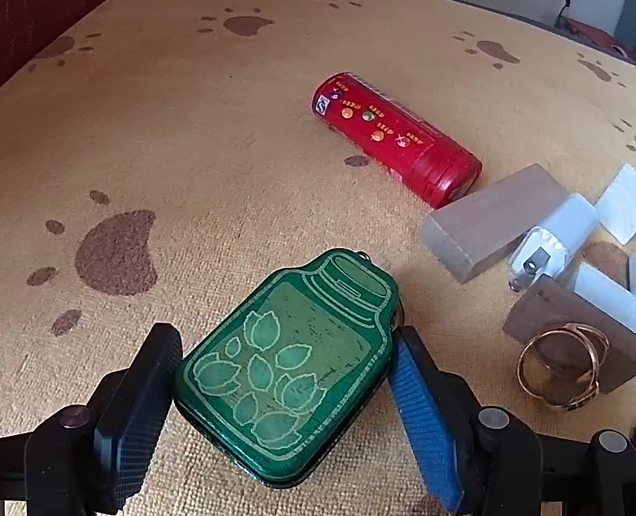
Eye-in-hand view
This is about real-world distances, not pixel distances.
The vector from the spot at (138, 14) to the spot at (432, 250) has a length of 317 millimetres.
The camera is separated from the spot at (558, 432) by 136 millimetres.
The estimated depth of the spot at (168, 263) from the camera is 162 millimetres.
